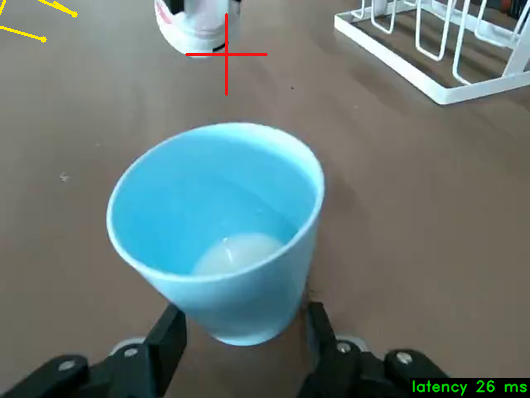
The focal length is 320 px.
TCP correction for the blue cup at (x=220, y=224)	left by 15mm; up by 41mm
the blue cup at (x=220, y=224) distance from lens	166mm
